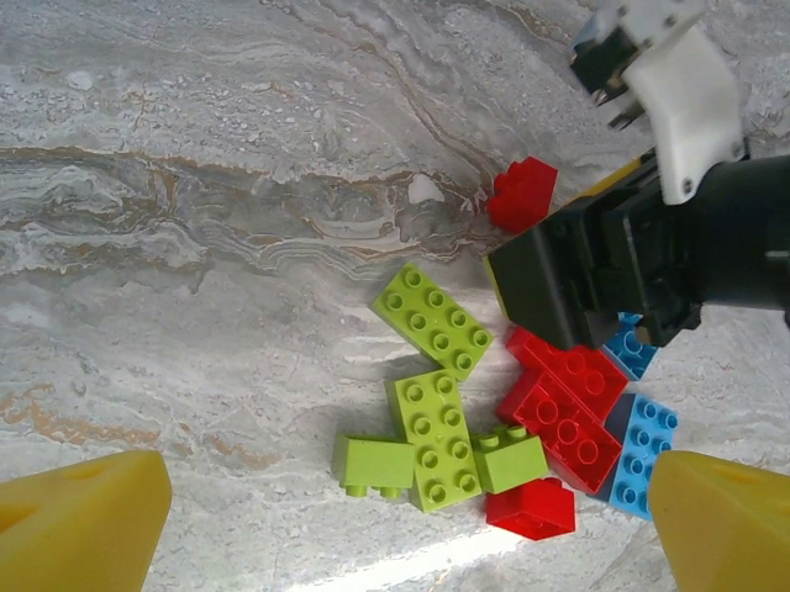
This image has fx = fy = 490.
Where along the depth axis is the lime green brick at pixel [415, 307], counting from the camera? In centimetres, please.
25.4 centimetres
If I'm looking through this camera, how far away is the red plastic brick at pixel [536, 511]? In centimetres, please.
23.0 centimetres
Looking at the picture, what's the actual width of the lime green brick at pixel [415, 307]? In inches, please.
1.2 inches
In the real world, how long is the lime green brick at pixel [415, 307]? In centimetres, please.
6.2 centimetres
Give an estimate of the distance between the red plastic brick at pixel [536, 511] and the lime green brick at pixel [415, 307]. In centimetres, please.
11.5 centimetres
